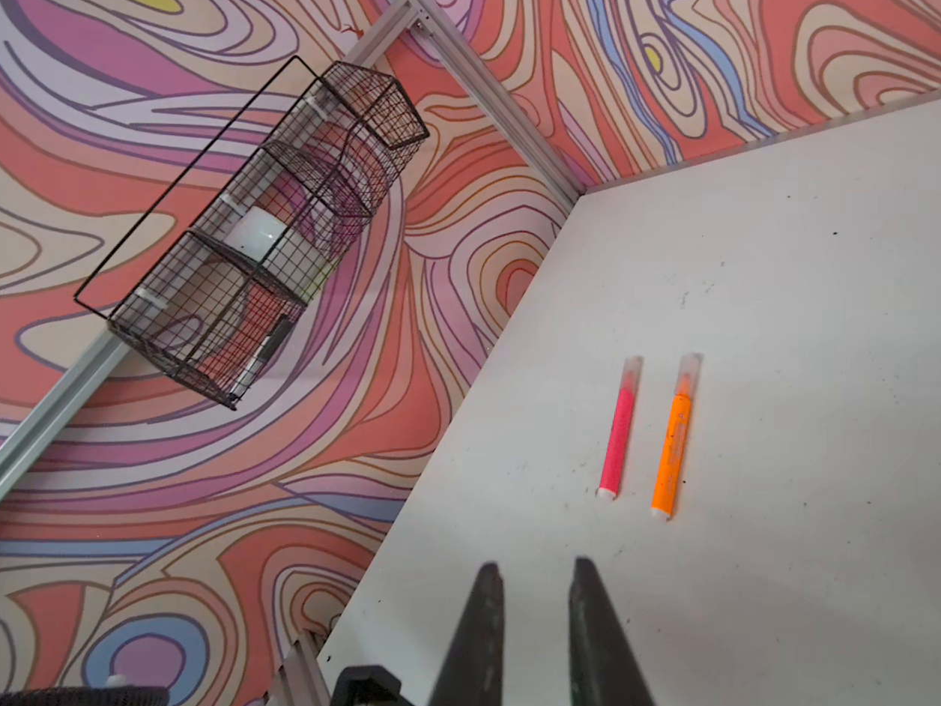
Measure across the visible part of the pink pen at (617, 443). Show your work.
Real size: about 13.6 cm
Endpoints: (606, 499), (636, 356)
Size in the image = sqrt((636 - 606)^2 + (499 - 356)^2) = 146 px
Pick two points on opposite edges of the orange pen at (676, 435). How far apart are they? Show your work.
Real size: about 14.0 cm
Endpoints: (660, 517), (693, 353)
Size in the image = sqrt((693 - 660)^2 + (517 - 353)^2) = 167 px
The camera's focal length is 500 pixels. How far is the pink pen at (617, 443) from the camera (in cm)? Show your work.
Depth = focal length * real size / size in the image = 500 * 13.6 / 146 = 46.6 cm
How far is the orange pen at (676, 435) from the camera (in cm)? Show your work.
Depth = focal length * real size / size in the image = 500 * 14.0 / 167 = 41.9 cm
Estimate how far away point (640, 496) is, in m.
0.416
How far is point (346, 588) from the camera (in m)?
0.685
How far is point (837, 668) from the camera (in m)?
0.267
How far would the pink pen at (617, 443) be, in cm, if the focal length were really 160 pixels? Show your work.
Depth = focal length * real size / size in the image = 160 * 13.6 / 146 = 14.9 cm
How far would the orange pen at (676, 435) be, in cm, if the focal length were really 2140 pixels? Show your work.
Depth = focal length * real size / size in the image = 2140 * 14.0 / 167 = 179.4 cm
